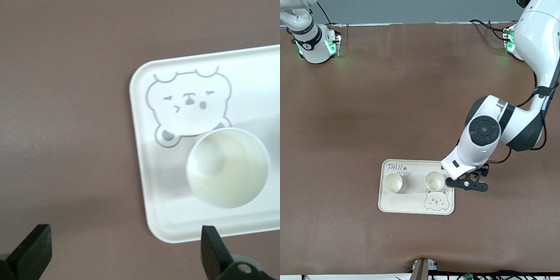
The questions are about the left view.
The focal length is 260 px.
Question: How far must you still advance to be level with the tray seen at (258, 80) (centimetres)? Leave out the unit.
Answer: 15.4

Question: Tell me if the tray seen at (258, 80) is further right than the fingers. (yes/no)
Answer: yes

